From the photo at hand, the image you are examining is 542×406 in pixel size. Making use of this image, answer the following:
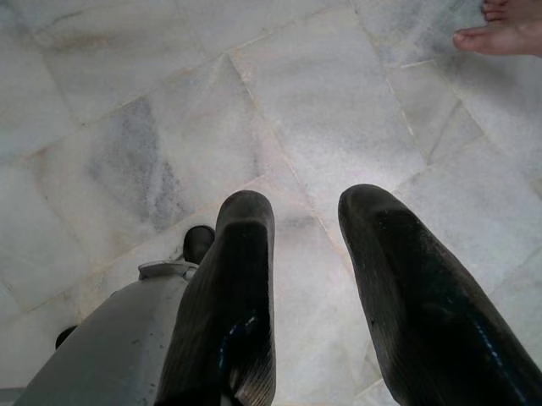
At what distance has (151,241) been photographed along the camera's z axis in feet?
1.995

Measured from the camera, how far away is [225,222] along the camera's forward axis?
79 millimetres

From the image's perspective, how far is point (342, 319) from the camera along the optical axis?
2.087ft

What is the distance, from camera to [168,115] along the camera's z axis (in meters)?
0.618

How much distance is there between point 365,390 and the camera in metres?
0.635

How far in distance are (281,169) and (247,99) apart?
0.470 feet

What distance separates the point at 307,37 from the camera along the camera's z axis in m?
0.645

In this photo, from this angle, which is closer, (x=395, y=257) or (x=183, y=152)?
(x=395, y=257)

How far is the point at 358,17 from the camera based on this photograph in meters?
0.656

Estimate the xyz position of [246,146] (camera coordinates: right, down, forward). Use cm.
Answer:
(-4.7, -9.8, 62.9)

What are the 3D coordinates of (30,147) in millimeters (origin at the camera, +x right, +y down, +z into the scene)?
(-422, -92, 599)

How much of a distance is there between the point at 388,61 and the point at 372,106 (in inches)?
3.75

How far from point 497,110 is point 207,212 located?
1.970 feet

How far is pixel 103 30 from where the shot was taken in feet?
2.011

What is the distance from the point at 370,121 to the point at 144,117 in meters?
0.418

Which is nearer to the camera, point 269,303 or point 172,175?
point 269,303

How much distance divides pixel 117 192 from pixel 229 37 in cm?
34.7

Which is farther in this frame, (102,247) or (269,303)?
(102,247)

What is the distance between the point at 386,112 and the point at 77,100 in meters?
0.567

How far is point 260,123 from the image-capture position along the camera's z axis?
0.633m

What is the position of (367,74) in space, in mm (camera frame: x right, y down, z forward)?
(182, -241, 655)
